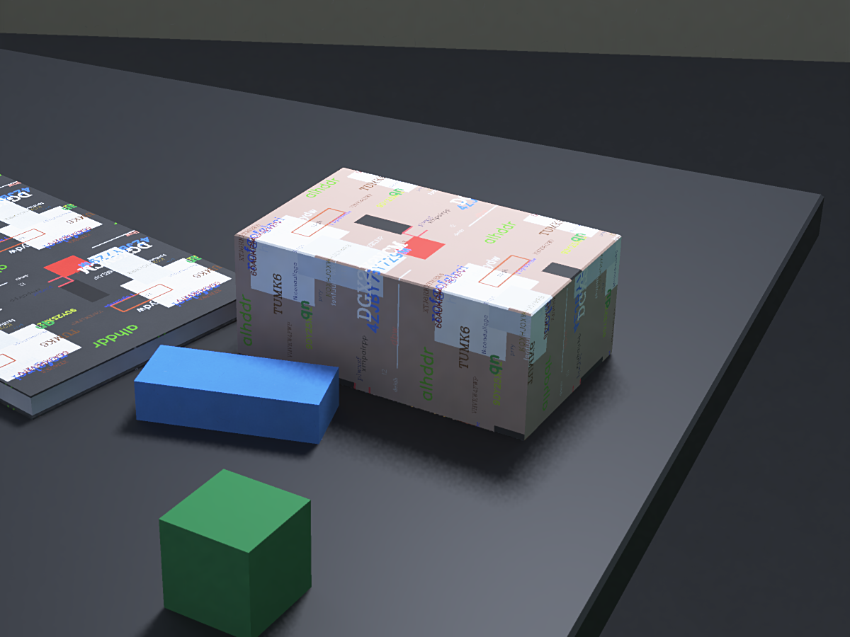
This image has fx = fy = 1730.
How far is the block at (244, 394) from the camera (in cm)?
79.8
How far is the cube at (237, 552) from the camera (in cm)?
68.0
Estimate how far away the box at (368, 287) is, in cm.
86.1
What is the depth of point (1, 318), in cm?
86.6
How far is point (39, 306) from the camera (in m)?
0.88
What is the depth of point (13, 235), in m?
0.95
